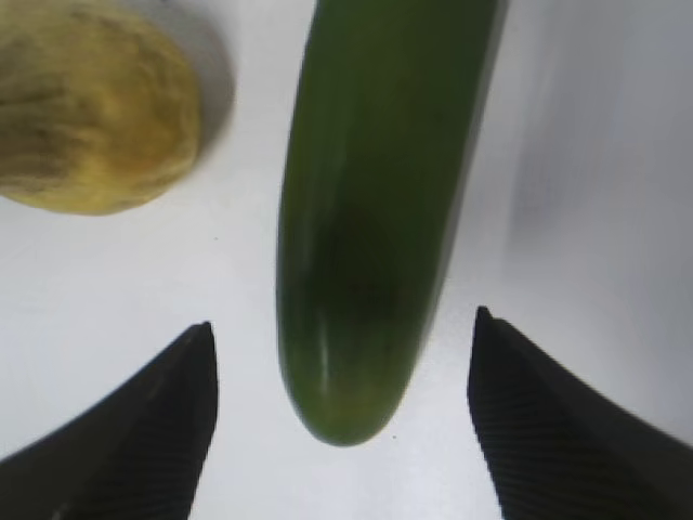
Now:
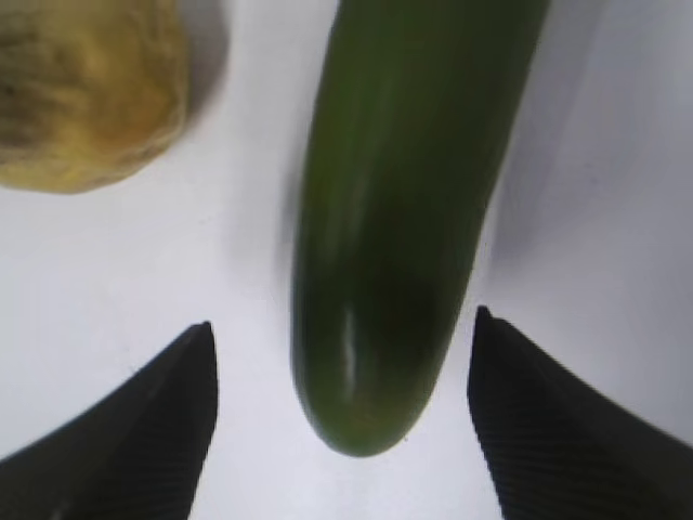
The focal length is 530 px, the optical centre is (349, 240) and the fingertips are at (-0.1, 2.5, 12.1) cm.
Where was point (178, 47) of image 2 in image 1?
[185, 92]
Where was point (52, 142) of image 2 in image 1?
[77, 172]
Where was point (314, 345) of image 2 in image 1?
[292, 343]
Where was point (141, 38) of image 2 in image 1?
[151, 86]
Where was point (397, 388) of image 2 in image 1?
[370, 382]
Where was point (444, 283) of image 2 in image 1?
[409, 285]
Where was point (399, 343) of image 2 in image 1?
[363, 339]
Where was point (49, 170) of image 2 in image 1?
[77, 195]
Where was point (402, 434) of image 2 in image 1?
[381, 426]
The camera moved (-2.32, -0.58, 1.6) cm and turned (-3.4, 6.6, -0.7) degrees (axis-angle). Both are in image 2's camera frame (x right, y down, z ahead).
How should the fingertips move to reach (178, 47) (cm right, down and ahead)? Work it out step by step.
In image 1: (185, 92)
Lens distortion: small
Without the rotation = (185, 92) rotated by (3.4, -6.6, 0.7) degrees = (114, 47)
Shift in x = 114 − 178 = -64 px
Pixels from centre = 114 − 349 = -235 px
Depth = (focal length × move right − pixels from centre × move ahead) ÷ shift = (530 × (-2.32) − (-235) × 1.6) ÷ (-64) = (-1229.6 − (-376)) ÷ (-64) = -853.6 ÷ (-64) = 13.3 cm
Right of the camera = (x − centre x) × depth ÷ focal length = (178 − 349) × 13.3 ÷ 530 = -4.3 cm
Down from the camera = (y − centre y) × depth ÷ focal length = (47 − 240) × 13.3 ÷ 530 = -4.8 cm
Offset = (right, down, depth) − fingertips = (-4.3, -4.8, 13.3) − (-0.1, 2.5, 12.1) = (-4.2, -7.3, 1.2) cm
Between the fingers? no
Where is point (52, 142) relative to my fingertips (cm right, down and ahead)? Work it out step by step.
In image 1: (77, 172)
Lens distortion: small
Without the rotation = (77, 172) rotated by (3.4, -6.6, 0.7) degrees = (-8, 130)
Shift in x = -8 − 52 = -60 px
Pixels from centre = -8 − 349 = -357 px
Depth = (focal length × move right − pixels from centre × move ahead) ÷ shift = (530 × (-2.32) − (-357) × 1.6) ÷ (-60) = (-1229.6 − (-571.2)) ÷ (-60) = -658.4 ÷ (-60) = 11.0 cm
Right of the camera = (x − centre x) × depth ÷ focal length = (52 − 349) × 11.0 ÷ 530 = -6.2 cm
Down from the camera = (y − centre y) × depth ÷ focal length = (142 − 240) × 11.0 ÷ 530 = -2.0 cm
Offset = (right, down, depth) − fingertips = (-6.2, -2.0, 11.0) − (-0.1, 2.5, 12.1) = (-6.1, -4.5, -1.1) cm
Between the fingers? no
